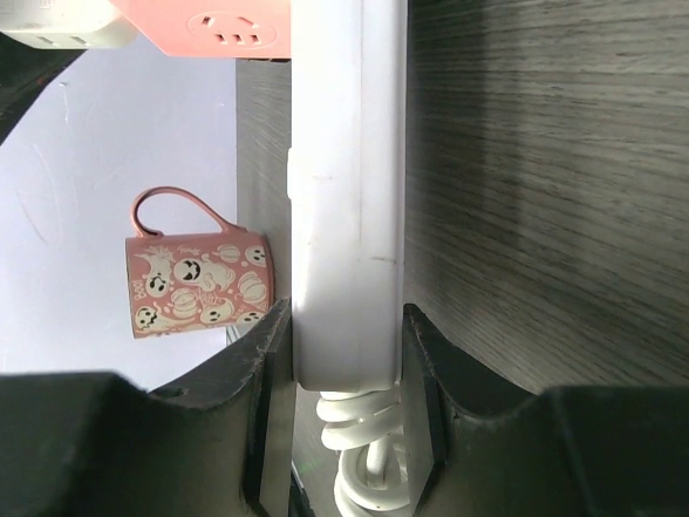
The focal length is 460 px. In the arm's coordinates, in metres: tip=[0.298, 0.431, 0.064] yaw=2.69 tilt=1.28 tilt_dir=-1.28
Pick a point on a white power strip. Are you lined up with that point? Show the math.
White power strip: pixel (42, 13)
Spot straight below the gripper: (463, 305)
Error right in the image ≈ -0.061 m
Error up in the image ≈ 0.101 m
Image right, in the arm's axes = (cos(yaw), sin(yaw)) = (cos(2.69), sin(2.69)) = (-0.900, 0.436)
Image up, in the arm's axes = (-sin(yaw), cos(yaw)) = (-0.436, -0.900)
Move = error right * image right + error up * image up = -0.061 * (-0.900, 0.436) + 0.101 * (-0.436, -0.900) = (0.011, -0.117) m
Goal = tip + move = (0.298, 0.431) + (0.011, -0.117) = (0.309, 0.314) m
Length of the move = sqrt(0.011^2 + (-0.117)^2) = 0.118 m
Lined up (within 0.02 m)? 0.118 >= 0.02, so no
